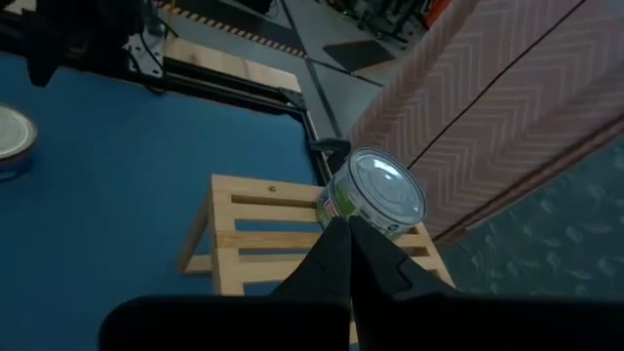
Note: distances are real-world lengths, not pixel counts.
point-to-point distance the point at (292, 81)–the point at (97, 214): 53.3 cm
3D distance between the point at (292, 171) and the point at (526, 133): 126.1 cm
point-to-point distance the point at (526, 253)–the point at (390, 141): 84.0 cm
